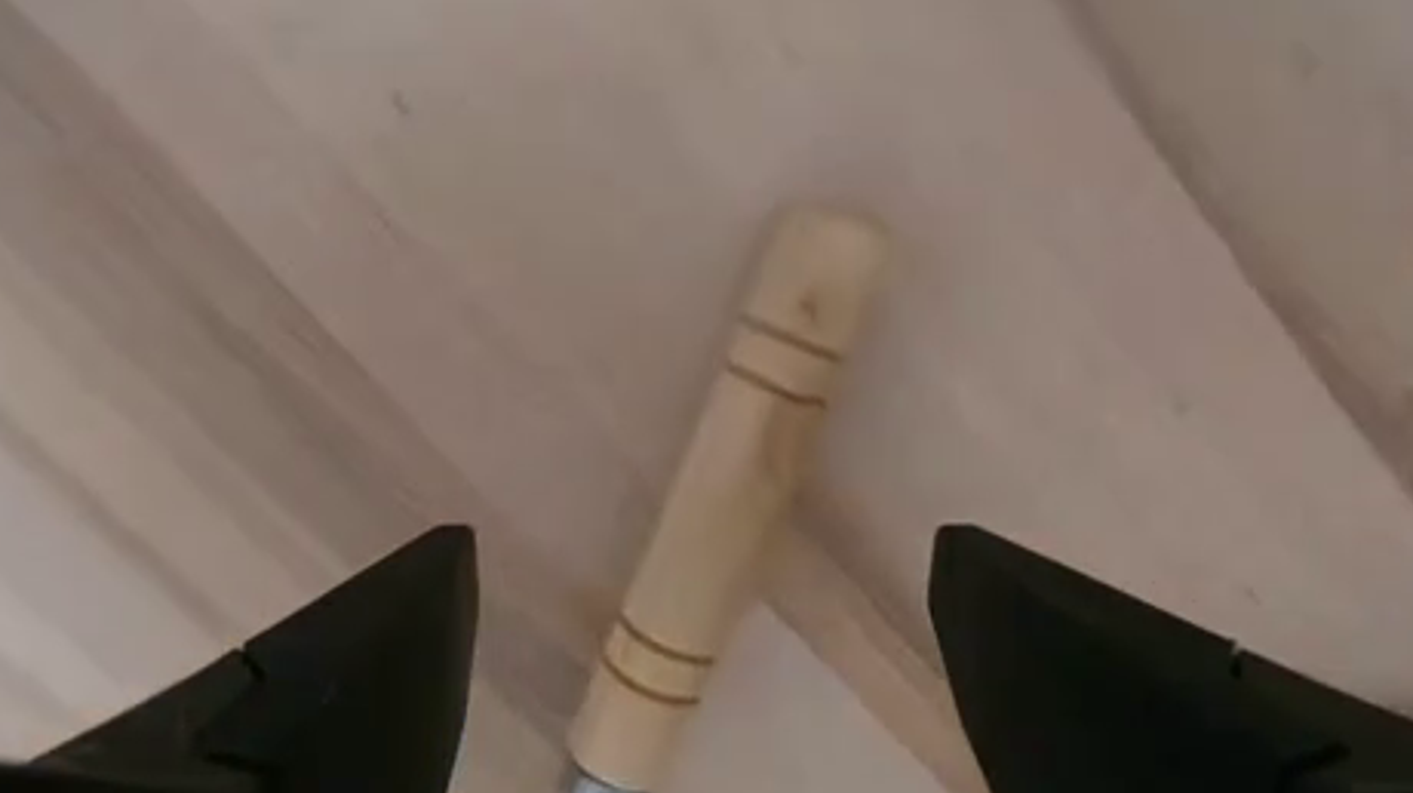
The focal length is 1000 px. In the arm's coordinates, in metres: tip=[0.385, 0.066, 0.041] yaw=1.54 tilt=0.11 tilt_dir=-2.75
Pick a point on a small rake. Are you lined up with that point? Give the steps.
Small rake: pixel (686, 647)
Going straight down, the gripper lands at: (703, 463)
Offset right in the image ~ -0.002 m
Offset up in the image ~ -0.028 m
Image right, in the arm's axes = (cos(yaw), sin(yaw)) = (cos(1.54), sin(1.54)) = (0.031, 1.000)
Image up, in the arm's axes = (-sin(yaw), cos(yaw)) = (-1.000, 0.031)
Move = offset right * image right + offset up * image up = -0.002 * (0.031, 1.000) + (-0.028) * (-1.000, 0.031) = (0.028, -0.003) m
New position = tip + move = (0.385, 0.066) + (0.028, -0.003) = (0.413, 0.063) m
Distance to move = sqrt(0.028**2 + (-0.003)**2) = 0.028 m
Lined up (within 0.02 m)? 0.028 >= 0.02, so no
